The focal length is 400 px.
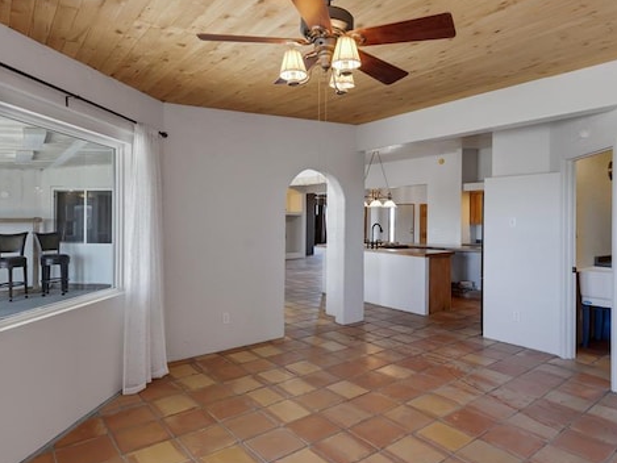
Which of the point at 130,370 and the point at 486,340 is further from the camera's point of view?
the point at 486,340

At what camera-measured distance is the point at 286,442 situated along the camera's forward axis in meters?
2.75

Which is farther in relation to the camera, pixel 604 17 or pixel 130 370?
pixel 130 370

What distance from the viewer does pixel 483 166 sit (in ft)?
25.6

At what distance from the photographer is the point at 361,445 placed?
268 cm

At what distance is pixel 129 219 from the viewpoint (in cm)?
362

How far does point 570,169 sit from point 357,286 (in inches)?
117

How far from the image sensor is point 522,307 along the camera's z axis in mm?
4572

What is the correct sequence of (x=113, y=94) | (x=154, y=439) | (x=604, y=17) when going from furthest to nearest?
1. (x=113, y=94)
2. (x=154, y=439)
3. (x=604, y=17)

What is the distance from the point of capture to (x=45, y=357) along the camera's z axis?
282 cm

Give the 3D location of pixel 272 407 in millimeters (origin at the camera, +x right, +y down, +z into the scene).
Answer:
(-277, 1405, 3254)

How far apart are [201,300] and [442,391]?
8.61ft

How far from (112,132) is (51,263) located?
1189 millimetres

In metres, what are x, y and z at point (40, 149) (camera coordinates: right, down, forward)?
(-1.92, -0.59, 2.97)

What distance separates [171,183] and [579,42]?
376cm

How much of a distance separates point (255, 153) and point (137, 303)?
2129 millimetres

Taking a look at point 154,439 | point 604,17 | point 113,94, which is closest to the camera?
point 604,17

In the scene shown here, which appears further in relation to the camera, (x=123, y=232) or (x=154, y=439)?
(x=123, y=232)

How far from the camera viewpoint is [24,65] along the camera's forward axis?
261 centimetres

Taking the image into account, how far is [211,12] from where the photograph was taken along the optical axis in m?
2.35

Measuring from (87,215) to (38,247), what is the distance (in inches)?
22.5

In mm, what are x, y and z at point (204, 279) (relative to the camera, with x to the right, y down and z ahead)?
(-1132, 524, 4472)

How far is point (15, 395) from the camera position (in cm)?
259
